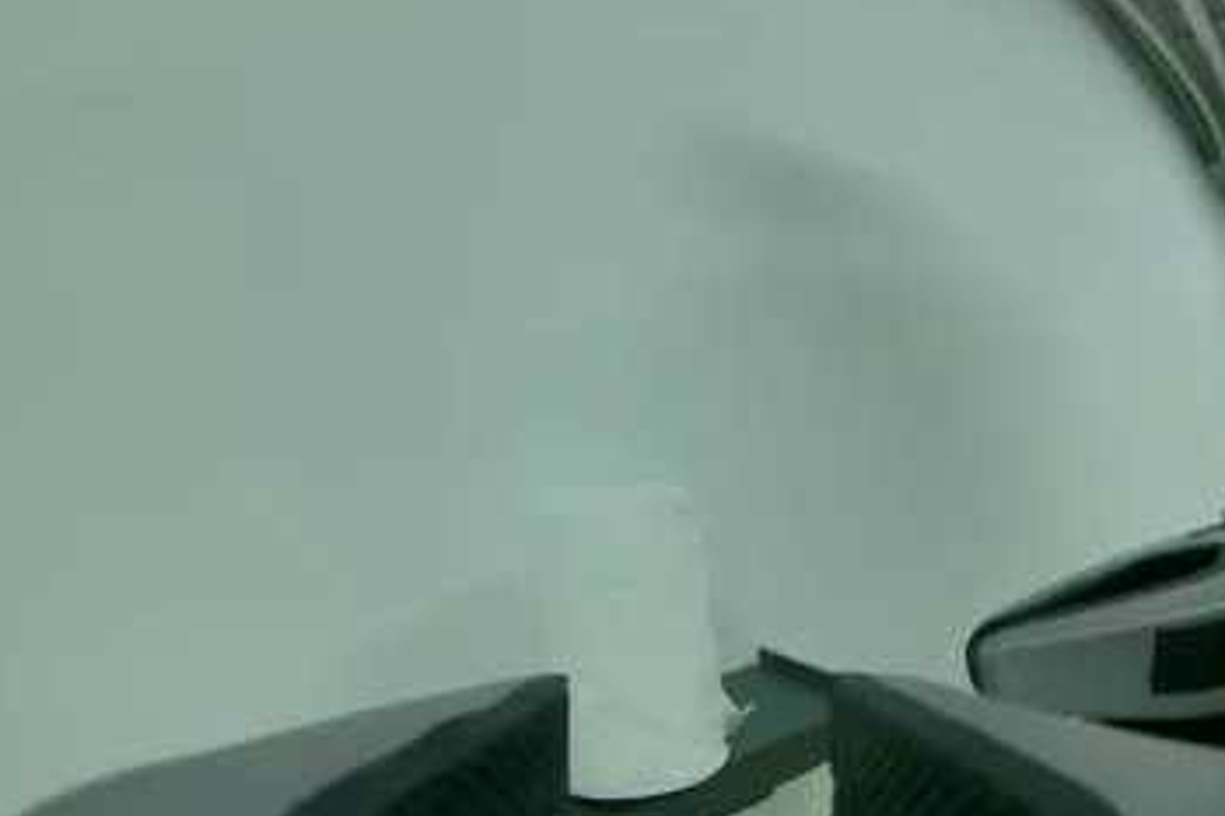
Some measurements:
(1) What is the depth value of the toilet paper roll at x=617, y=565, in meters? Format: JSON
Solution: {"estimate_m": 0.169}
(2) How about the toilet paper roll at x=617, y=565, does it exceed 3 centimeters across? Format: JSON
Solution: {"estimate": true}
